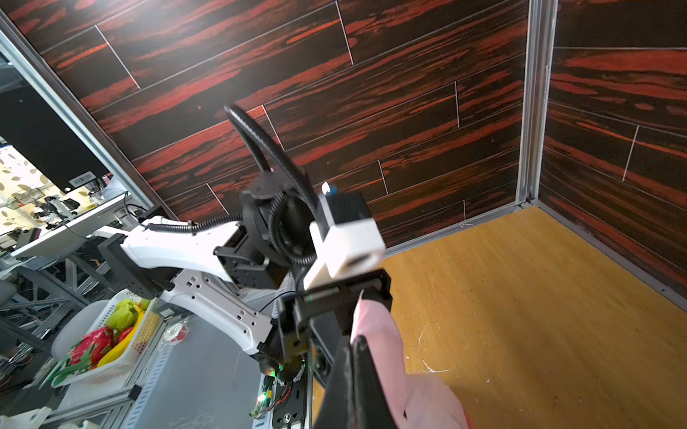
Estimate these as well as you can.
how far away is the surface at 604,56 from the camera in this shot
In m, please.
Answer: 0.444
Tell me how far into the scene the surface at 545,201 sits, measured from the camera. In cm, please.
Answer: 72.0
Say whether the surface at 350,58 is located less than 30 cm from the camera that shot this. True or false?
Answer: False.
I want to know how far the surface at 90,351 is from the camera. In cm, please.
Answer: 79.7
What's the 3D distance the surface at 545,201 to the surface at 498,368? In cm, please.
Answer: 51.3
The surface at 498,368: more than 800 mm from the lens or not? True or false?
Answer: False.
